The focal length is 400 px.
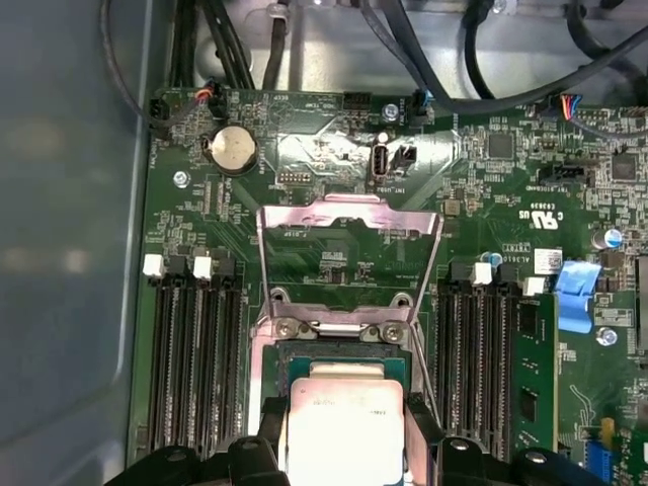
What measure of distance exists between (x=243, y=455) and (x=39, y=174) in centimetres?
9.9

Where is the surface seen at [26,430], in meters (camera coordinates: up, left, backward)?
(-0.054, 0.087, -0.117)

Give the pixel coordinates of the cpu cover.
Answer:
[349,215]

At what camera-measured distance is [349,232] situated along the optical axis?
18.2 cm

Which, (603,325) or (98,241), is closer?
(98,241)

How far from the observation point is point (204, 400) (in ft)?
0.571

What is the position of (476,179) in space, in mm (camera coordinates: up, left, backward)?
(31, -71, -184)

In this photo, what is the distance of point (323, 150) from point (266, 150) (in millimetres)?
26

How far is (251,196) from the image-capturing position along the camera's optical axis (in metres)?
0.183

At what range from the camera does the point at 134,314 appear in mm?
176

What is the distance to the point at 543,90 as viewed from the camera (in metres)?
0.178

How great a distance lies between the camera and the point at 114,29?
0.155 m

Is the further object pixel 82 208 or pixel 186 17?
pixel 186 17

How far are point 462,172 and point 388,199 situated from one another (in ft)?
0.120

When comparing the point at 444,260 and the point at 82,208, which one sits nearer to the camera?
the point at 82,208

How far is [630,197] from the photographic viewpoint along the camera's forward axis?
18.4cm

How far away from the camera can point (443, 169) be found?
0.184 meters

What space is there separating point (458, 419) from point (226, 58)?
20.1 centimetres

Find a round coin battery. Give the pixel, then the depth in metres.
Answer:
[231, 151], 0.179 metres
